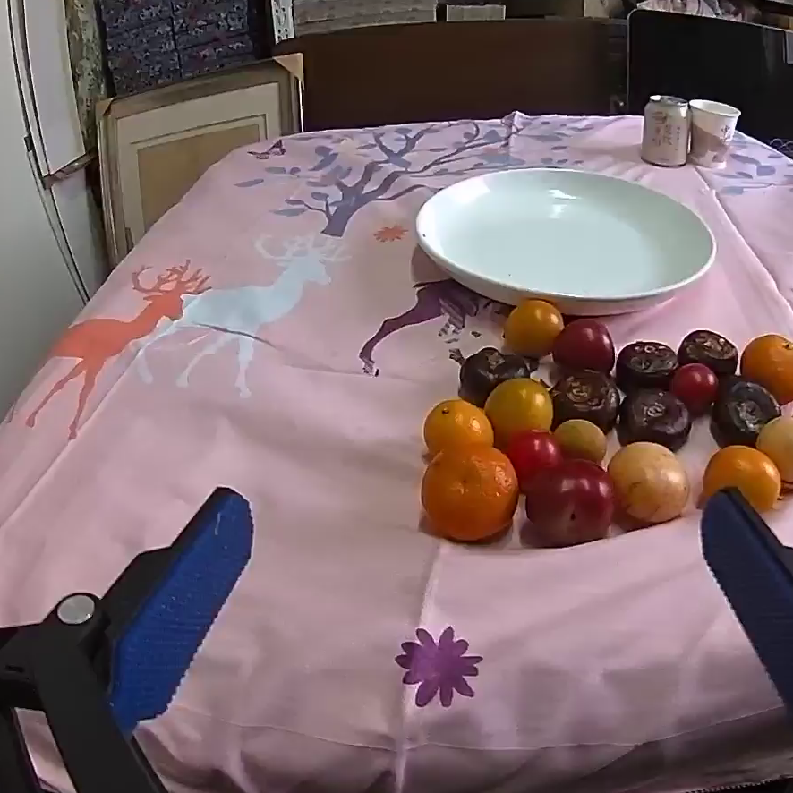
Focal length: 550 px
Suppose a robot labels objects in order along a horizontal pass, and the orange at (x=471, y=484) gets a later label than the paper cup. Did it start at the left or right? Answer: Right
Pulling the paper cup toward the side edge of the photo it's farthest from: right or left? Answer: Left
If a point cloud filter discards everything nearer than a cutoff distance, which of the paper cup or the orange at (x=471, y=484) could survive while the other is cut? Answer: The paper cup
Is the white plate at (x=590, y=242) lost if only the right half of the frame is kept? Answer: No
With a gradient filter shading the lower part of the frame, which of the paper cup or the orange at (x=471, y=484) receives heavier shading? Answer: The orange
